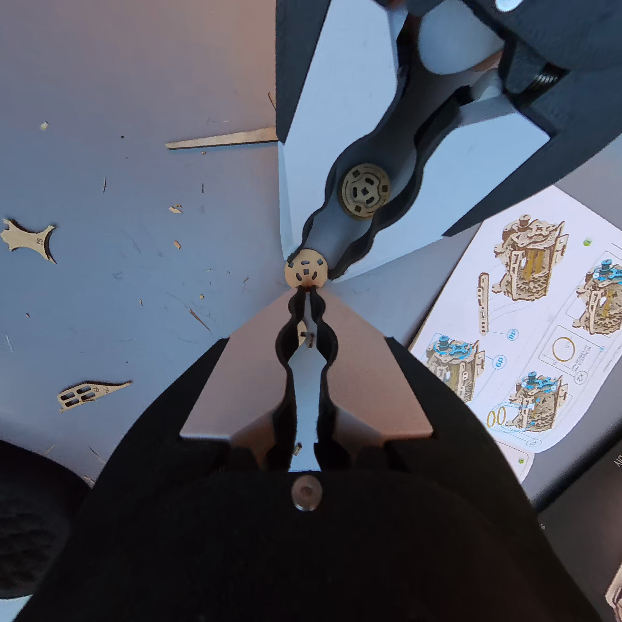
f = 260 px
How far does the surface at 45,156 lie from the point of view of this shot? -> about 13.2cm
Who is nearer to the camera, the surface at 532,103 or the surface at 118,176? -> the surface at 532,103
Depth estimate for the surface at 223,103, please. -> about 13.0cm
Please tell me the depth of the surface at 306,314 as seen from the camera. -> about 16.2cm
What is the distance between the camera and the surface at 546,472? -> about 20.9cm
